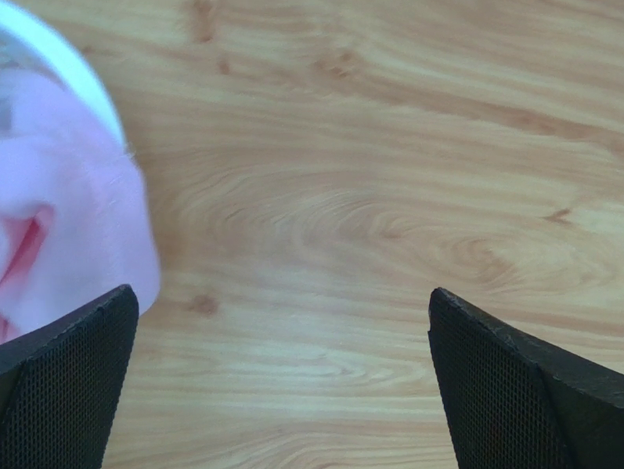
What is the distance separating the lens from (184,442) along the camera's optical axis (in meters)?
0.30

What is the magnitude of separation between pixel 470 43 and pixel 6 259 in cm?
31.2

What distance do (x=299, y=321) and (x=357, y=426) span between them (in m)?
0.08

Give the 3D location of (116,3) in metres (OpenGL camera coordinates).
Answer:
(-0.110, 0.130, -0.279)

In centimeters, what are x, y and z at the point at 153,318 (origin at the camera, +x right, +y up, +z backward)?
(-9.3, -4.9, -29.1)

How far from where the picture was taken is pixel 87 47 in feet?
0.90

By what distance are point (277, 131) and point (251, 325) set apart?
120 millimetres

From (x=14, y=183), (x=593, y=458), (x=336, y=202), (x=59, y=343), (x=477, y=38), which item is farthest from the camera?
(x=477, y=38)

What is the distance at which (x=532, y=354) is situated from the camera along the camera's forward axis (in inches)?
3.87

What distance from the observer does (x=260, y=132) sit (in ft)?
1.01

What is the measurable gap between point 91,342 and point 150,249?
8.2cm

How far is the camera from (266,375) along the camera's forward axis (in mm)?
314

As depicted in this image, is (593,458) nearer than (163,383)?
Yes

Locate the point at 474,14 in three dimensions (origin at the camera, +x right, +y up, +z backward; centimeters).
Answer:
(11.0, 15.0, -35.1)

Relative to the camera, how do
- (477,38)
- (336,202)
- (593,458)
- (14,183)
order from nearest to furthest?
(593,458) → (14,183) → (336,202) → (477,38)

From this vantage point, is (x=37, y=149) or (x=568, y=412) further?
(x=37, y=149)

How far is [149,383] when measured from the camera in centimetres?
29.2

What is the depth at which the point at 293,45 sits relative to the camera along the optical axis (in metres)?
0.31

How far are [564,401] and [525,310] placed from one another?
31.6 centimetres

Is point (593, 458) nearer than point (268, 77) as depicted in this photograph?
Yes

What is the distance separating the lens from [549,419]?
84 mm

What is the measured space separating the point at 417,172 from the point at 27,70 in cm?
23.6

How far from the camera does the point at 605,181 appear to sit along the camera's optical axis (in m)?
0.39
